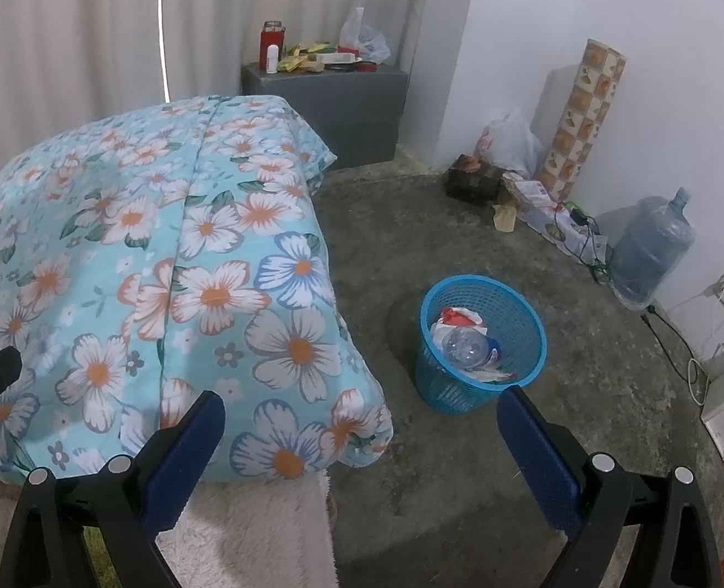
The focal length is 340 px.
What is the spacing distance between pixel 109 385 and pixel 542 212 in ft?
4.395

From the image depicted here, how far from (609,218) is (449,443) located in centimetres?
121.2

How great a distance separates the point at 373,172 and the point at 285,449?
126.2cm

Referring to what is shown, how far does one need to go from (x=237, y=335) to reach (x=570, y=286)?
1.146 meters

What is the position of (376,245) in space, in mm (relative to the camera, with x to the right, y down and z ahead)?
(42, -147, 1017)

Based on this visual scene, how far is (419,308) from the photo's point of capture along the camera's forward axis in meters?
0.880

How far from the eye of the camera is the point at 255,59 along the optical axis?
1048mm

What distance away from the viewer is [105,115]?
0.863 m

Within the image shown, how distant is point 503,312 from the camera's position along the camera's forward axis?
677mm

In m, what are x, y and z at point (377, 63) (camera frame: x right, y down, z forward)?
(0.062, -0.912, 1.123)

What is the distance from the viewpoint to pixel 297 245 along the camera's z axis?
0.885ft

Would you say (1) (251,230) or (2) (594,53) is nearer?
(1) (251,230)

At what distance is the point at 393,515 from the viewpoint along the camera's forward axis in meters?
0.554

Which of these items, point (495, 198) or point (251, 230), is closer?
point (251, 230)

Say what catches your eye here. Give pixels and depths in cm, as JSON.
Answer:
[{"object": "concrete floor", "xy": [417, 514], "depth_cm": 55.9}]

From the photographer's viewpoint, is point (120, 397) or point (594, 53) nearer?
point (120, 397)

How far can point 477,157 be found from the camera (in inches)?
52.63

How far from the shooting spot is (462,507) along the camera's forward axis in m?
0.572
